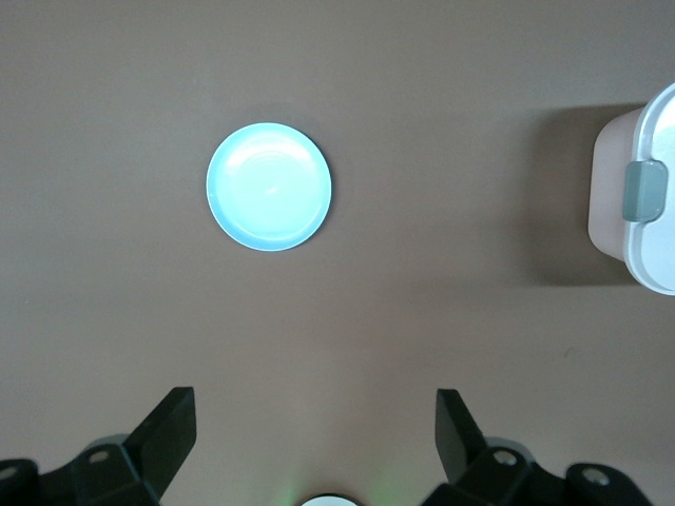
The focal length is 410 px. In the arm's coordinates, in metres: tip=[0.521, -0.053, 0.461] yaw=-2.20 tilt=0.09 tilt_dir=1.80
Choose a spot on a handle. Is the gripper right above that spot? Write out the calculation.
Handle: at (643, 201)
Going straight down, the gripper lands at: (352, 249)
Offset right in the picture ≈ 0.318 m
Offset up in the picture ≈ 0.069 m
Picture right, in the arm's axes = (cos(yaw), sin(yaw)) = (cos(-2.20), sin(-2.20)) = (-0.589, -0.808)
Picture up, in the arm's axes = (-sin(yaw), cos(yaw)) = (0.808, -0.589)
Move = offset right × picture right + offset up × picture up = 0.318 × (-0.589, -0.808) + 0.069 × (0.808, -0.589) = (-0.132, -0.298) m
Target = tip + move = (0.521, -0.053) + (-0.132, -0.298) = (0.389, -0.351) m
Length of the move = √((-0.132)² + (-0.298)²) = 0.326 m
Lined up (within 0.02 m)? 0.326 ≥ 0.02, so no
